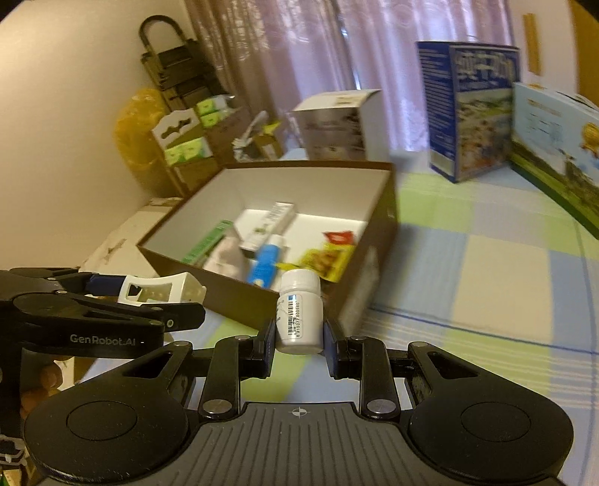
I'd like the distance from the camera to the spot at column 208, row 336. The spot at column 208, row 336 lies at roughly 38.2 centimeters from the camera.
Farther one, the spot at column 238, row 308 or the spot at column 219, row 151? Of the spot at column 238, row 308 and the spot at column 219, row 151, the one sitting further away is the spot at column 219, row 151.
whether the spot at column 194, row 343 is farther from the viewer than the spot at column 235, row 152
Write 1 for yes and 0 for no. 0
